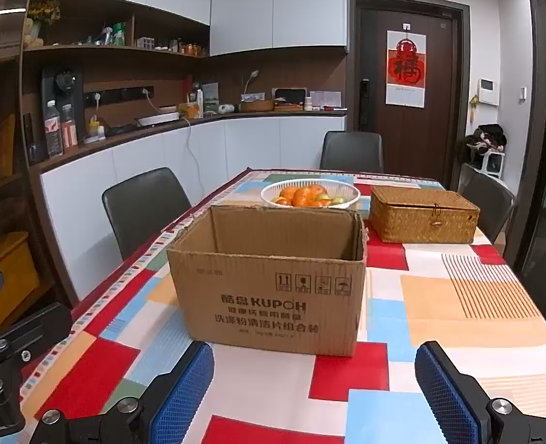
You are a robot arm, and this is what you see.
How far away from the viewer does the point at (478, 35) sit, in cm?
164.8 cm

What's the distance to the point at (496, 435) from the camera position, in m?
0.048 m

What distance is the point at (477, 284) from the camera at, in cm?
46.9 cm

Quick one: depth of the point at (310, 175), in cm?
125.8 cm

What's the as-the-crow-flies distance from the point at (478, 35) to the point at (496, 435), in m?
2.749 m

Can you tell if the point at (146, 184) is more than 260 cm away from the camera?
No

